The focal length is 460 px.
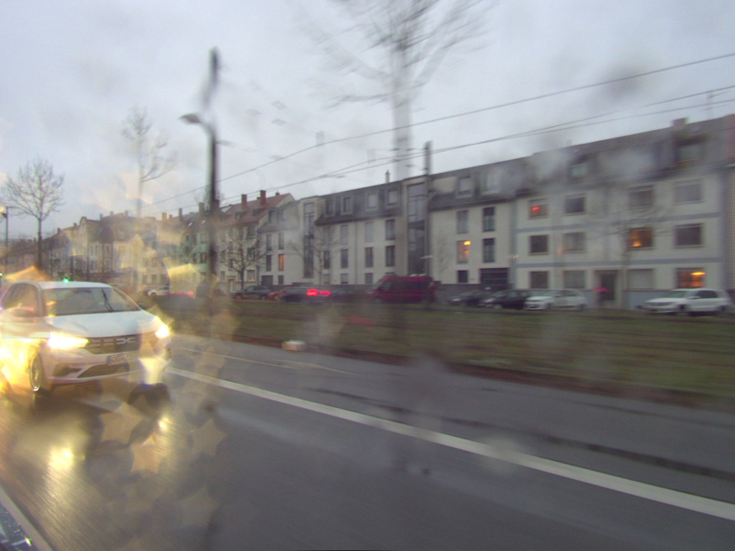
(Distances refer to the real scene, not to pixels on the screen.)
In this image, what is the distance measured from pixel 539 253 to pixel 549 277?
559 cm

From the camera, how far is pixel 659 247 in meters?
34.2

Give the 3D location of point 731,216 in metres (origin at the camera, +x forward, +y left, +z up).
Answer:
(31.67, -24.26, 3.80)

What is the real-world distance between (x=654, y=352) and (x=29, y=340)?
10085 millimetres

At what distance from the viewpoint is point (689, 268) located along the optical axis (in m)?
33.2

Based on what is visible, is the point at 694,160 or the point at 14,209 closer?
the point at 14,209

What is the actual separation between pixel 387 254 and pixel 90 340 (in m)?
44.2

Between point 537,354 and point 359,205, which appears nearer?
point 537,354

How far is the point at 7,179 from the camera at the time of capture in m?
25.9

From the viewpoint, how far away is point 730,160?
31375 millimetres

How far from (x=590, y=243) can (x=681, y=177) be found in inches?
283

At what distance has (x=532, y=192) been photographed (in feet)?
130

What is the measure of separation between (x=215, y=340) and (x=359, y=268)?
4092cm

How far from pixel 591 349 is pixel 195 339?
30.9ft

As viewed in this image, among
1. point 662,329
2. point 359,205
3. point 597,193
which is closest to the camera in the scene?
point 662,329

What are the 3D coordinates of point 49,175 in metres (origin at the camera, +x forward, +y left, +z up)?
(26.37, 18.83, 5.79)

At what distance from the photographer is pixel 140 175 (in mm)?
18031

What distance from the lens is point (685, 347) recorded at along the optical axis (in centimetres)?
974

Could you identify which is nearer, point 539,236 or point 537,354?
point 537,354

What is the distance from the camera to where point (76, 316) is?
6.92 m

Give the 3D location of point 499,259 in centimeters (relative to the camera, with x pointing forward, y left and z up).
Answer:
(4189, -1186, 145)

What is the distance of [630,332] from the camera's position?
44.2 feet

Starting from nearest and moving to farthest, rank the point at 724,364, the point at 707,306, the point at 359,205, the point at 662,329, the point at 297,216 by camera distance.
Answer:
the point at 724,364, the point at 662,329, the point at 707,306, the point at 359,205, the point at 297,216
